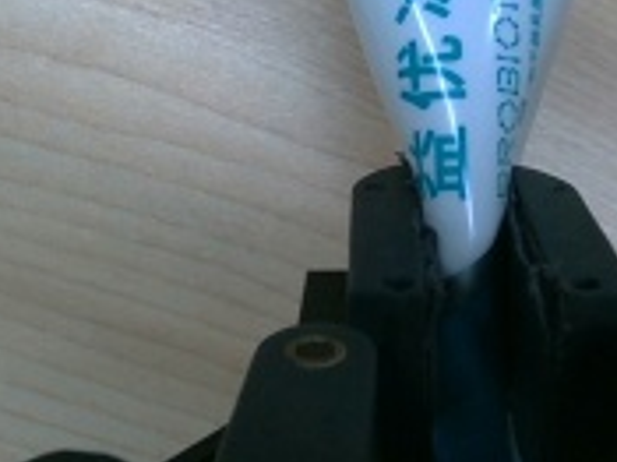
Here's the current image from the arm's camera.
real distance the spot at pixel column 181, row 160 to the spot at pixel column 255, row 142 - 1.5cm
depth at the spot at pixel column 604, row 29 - 14.7cm
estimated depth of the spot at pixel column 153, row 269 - 15.1cm
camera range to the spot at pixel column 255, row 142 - 15.0cm
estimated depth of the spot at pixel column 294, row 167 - 15.0cm
